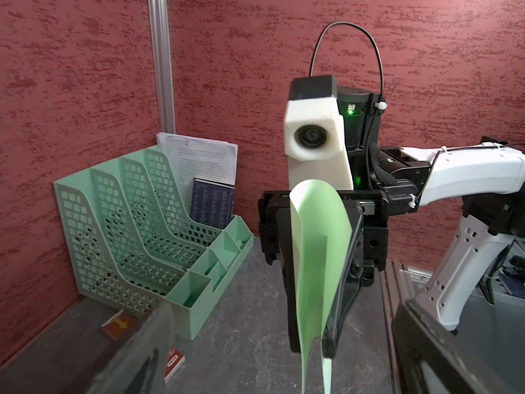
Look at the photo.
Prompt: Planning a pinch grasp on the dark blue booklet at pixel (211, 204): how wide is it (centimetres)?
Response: 13.0 cm or so.

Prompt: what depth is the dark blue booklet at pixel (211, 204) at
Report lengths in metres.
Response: It's about 0.780 m away.

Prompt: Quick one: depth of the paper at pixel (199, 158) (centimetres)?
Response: The camera is 78.1 cm from the paper at pixel (199, 158).

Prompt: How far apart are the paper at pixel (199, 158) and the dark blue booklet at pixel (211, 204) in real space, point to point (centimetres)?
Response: They're about 13.7 cm apart.

